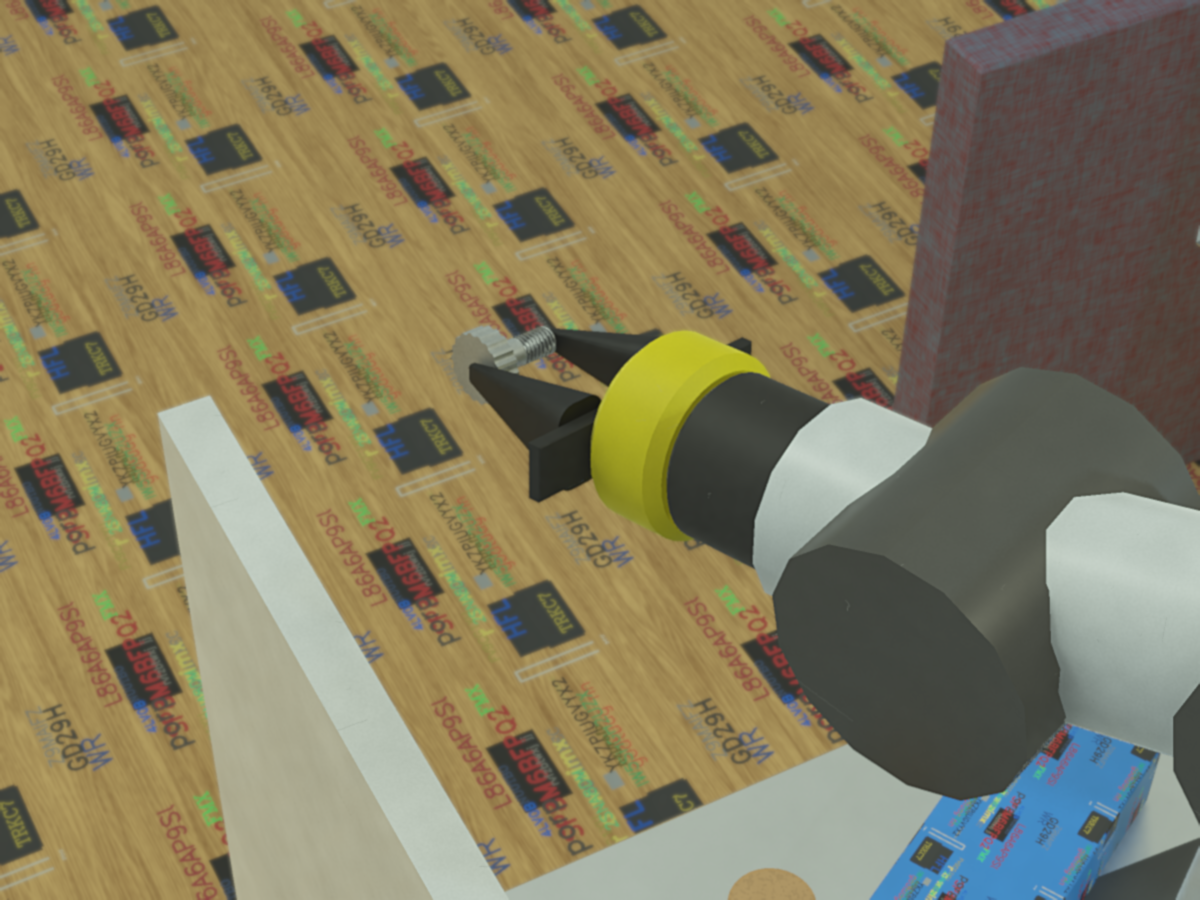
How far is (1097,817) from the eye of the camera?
3.734ft

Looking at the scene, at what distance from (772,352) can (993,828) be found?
1.656 m

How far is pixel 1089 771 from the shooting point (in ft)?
3.796

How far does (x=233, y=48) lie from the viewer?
10.365ft

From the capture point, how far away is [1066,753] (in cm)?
116.5

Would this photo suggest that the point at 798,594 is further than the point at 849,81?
No

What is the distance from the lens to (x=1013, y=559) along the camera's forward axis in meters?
0.728

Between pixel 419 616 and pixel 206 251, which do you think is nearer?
pixel 419 616

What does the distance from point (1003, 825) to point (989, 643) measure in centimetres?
44.5

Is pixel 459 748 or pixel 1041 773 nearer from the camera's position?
pixel 1041 773

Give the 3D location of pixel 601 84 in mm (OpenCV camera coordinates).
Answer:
(2, -475, 3116)

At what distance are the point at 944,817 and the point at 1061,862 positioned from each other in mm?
58

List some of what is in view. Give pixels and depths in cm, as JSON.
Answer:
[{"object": "bolt", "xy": [498, 352], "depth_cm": 89.5}]

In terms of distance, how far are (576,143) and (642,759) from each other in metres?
0.971

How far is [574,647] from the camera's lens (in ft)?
8.035

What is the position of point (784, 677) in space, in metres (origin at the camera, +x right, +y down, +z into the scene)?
(0.187, 0.230, 2.425)

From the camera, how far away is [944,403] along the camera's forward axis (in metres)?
2.341

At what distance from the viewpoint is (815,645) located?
0.774 meters
